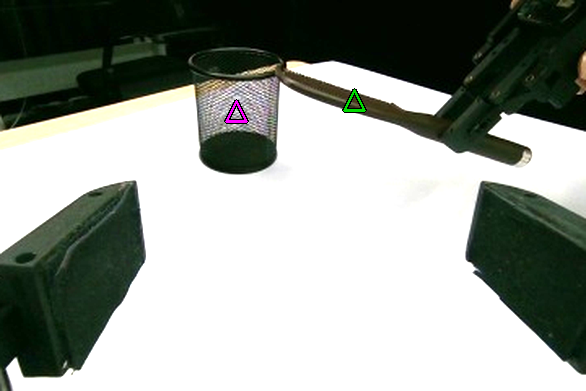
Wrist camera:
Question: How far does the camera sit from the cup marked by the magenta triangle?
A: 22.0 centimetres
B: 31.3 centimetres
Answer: B

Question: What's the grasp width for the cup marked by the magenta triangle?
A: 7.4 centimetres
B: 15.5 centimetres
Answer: A

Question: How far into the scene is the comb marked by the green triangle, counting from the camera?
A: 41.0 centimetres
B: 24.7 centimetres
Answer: B

